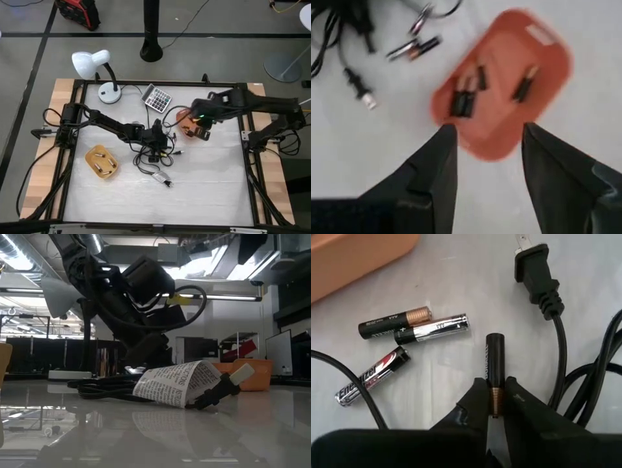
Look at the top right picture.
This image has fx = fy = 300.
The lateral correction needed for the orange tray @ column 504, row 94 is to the right.
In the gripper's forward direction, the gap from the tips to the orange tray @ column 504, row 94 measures 0.249 m.
